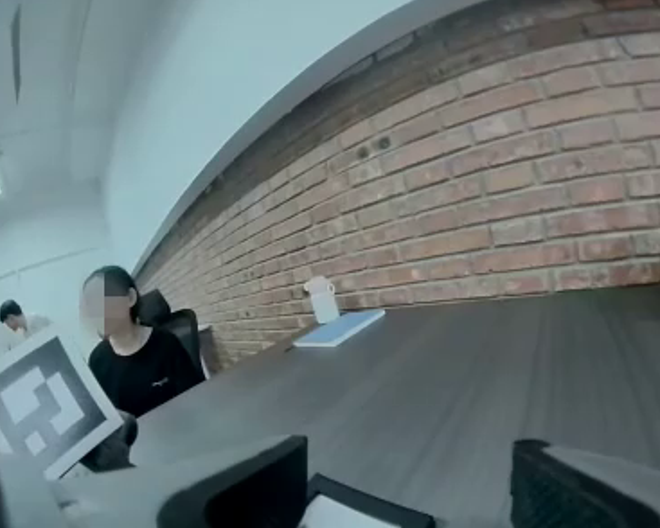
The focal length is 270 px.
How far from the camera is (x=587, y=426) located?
0.132 m

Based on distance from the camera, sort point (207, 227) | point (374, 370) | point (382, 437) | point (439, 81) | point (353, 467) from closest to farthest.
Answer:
point (353, 467) → point (382, 437) → point (374, 370) → point (439, 81) → point (207, 227)

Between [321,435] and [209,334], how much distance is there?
1742mm

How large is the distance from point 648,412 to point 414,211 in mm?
624

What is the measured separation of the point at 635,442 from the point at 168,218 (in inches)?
78.17

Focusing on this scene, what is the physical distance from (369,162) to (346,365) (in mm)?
544

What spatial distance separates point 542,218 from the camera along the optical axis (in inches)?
17.87

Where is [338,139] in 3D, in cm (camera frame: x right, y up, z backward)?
(1.5, 37.0, -79.8)

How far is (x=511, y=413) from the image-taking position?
0.193 meters

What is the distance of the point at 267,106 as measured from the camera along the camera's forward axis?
2.644 ft

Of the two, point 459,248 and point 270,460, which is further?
point 459,248

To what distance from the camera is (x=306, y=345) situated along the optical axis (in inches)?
24.97

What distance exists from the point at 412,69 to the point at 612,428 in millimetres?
797

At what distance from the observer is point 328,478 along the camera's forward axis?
19.2 cm

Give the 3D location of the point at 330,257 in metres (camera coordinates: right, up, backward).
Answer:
(-0.001, 0.021, -0.908)

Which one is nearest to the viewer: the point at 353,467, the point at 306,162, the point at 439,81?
the point at 353,467

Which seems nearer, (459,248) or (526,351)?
(526,351)

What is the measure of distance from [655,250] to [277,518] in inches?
26.78

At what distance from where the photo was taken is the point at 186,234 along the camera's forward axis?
5.794 feet

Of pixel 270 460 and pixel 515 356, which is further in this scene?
pixel 515 356

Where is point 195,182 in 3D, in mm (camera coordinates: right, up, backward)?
(-615, 371, -1236)

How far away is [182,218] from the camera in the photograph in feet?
5.777

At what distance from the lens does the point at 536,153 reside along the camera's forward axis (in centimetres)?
44.2
